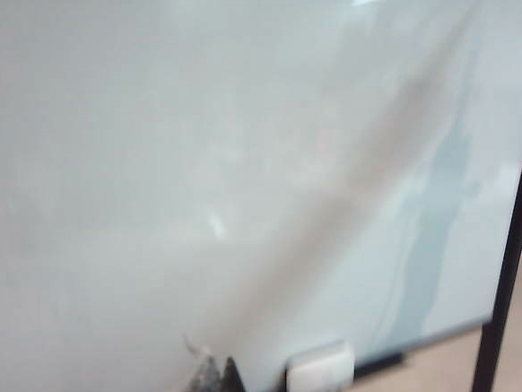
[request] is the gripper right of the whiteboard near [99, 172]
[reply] Yes
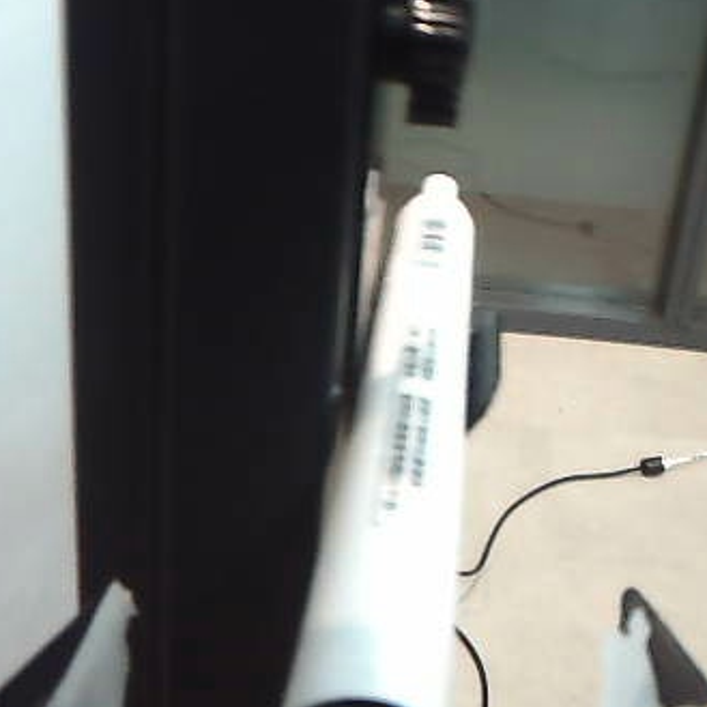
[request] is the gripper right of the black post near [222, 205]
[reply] Yes
